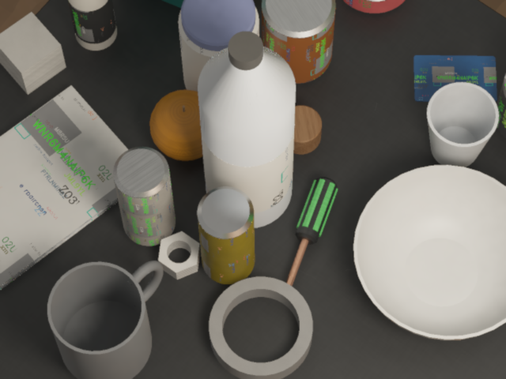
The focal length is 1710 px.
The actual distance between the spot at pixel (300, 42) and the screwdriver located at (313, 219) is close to 0.18 m.
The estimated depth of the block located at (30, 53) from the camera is 1.75 m.
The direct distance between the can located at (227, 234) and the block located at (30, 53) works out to 0.32 m.
